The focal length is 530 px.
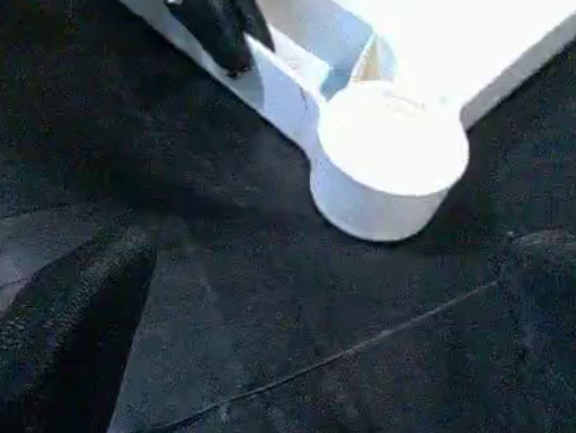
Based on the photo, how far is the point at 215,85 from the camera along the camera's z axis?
0.29 m

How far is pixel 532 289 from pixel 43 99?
254mm

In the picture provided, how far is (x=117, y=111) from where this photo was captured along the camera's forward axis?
0.27 metres

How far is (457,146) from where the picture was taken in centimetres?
22.4

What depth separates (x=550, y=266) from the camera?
0.08 m

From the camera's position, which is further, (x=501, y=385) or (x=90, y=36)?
(x=90, y=36)

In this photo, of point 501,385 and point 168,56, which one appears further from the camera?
point 168,56

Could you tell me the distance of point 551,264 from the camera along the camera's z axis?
8.4 cm

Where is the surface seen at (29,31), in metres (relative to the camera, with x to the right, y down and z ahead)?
(-0.146, -0.105, 0.294)

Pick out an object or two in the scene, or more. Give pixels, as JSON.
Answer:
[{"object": "socket", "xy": [387, 156]}]

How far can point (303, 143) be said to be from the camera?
264mm

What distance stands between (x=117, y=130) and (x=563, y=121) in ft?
0.83

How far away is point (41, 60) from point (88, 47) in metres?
0.03

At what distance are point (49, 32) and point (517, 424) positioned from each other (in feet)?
1.00

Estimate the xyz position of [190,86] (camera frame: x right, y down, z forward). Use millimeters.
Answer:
(-53, -71, 286)

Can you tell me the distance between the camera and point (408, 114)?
23.0 centimetres

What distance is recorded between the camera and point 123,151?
0.835 ft
